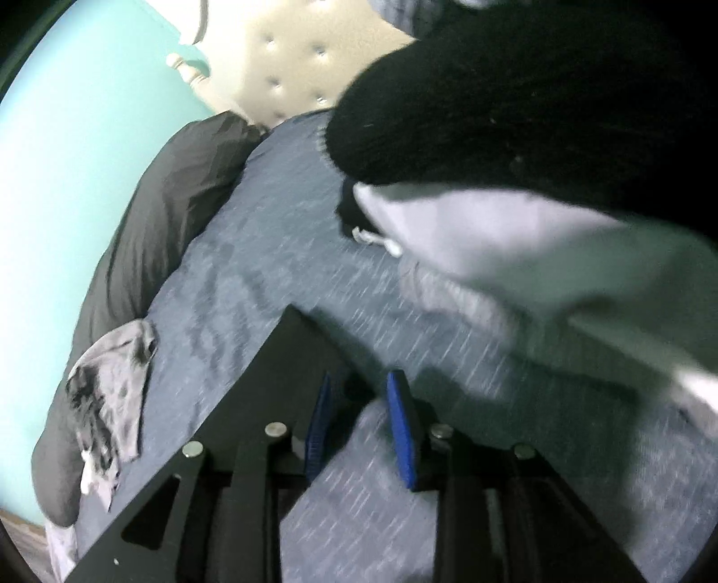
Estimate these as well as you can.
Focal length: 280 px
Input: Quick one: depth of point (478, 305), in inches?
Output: 4.7 in.
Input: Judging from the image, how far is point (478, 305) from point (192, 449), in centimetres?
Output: 12.7 cm.
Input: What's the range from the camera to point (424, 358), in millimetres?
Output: 153 mm.
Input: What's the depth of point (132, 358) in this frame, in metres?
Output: 0.398 m.
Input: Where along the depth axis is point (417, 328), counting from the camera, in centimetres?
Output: 16.7 cm.
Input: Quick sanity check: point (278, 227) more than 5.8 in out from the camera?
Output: Yes.
